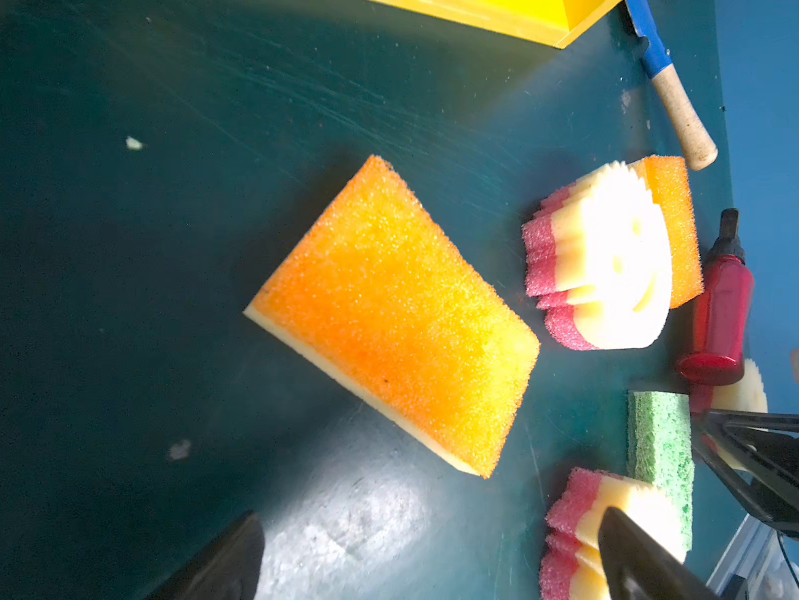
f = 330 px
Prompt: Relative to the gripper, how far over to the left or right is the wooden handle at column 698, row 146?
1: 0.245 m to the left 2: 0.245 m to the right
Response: 2: 0.245 m to the right

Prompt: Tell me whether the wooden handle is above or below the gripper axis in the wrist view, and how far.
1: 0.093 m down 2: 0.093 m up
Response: 2: 0.093 m up

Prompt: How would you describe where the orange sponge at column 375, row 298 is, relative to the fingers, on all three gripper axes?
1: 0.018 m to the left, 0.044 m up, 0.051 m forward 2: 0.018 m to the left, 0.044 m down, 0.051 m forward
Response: 1: 0.018 m to the left, 0.044 m up, 0.051 m forward

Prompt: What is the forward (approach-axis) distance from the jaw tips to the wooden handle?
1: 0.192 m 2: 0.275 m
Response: 2: 0.275 m

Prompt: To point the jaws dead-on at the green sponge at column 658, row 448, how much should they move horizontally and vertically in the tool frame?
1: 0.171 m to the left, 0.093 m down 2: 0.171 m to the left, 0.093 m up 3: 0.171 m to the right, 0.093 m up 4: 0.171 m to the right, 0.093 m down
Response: 4: 0.171 m to the right, 0.093 m down

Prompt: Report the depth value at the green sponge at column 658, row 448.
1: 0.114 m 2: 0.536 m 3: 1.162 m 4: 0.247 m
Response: 4: 0.247 m

